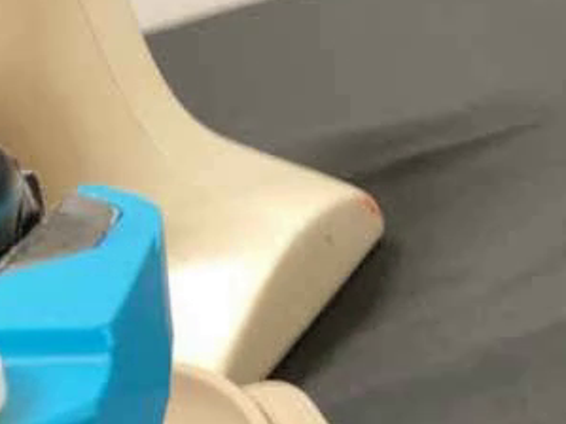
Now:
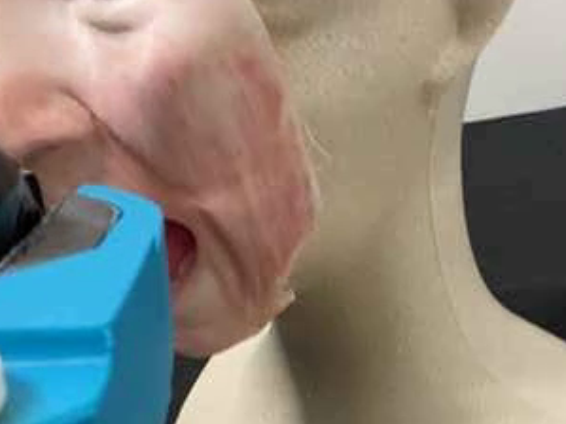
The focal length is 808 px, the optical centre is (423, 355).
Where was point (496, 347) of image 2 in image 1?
[203, 165]
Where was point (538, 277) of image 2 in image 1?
[317, 130]
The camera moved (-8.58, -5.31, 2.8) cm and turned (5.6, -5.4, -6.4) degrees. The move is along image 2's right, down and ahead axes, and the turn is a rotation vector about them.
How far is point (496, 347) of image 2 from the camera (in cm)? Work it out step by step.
Same point in image 1: (203, 165)
Lens distortion: small
With the camera's turn undone = (203, 165) rotated by (-5.6, 5.4, 6.4) degrees = (303, 231)
Parallax in x = 303 - 496 = -193 px
Pixels from centre = 303 - 423 = -120 px
Depth = (focal length × move right - pixels from centre × move ahead) / parallax = (808 × (-8.58) - (-120) × 2.8) / (-193) = (-6932.64 - (-336)) / (-193) = -6596.64 / (-193) = 34.2 cm
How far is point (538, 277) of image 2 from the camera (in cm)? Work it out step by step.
Same point in image 1: (317, 130)
Lens distortion: small
With the camera's turn undone = (317, 130) rotated by (-5.6, 5.4, 6.4) degrees = (416, 208)
Parallax in x = 416 - 538 = -122 px
Pixels from centre = 416 - 423 = -7 px
Depth = (focal length × move right - pixels from centre × move ahead) / parallax = (808 × (-8.58) - (-7) × 2.8) / (-122) = (-6932.64 - (-19.6)) / (-122) = -6913.04 / (-122) = 56.7 cm
